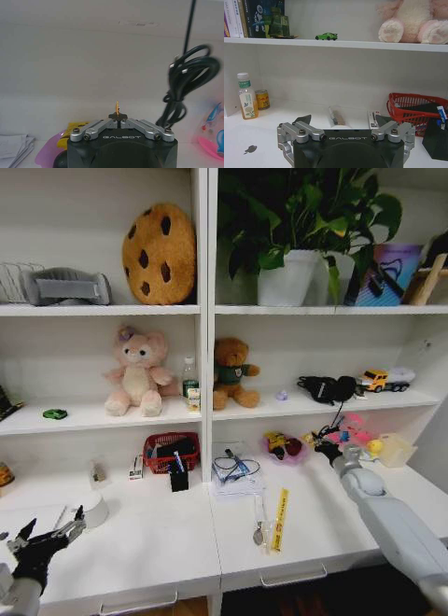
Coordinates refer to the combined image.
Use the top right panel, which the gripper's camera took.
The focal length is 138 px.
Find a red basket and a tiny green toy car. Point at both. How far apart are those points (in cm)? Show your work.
Red basket: at (412, 106), depth ~ 63.0 cm
Tiny green toy car: at (326, 36), depth ~ 46.4 cm
Difference in the image plane ~ 46.7 cm
Depth difference = 63.0 - 46.4 = 16.6 cm
Total distance = sqrt(difference in the image plane**2 + depth difference**2) = sqrt(46.7**2 + 16.6**2) = 49.6 cm
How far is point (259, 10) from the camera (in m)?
0.533
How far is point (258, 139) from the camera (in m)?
0.478
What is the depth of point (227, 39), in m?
0.497
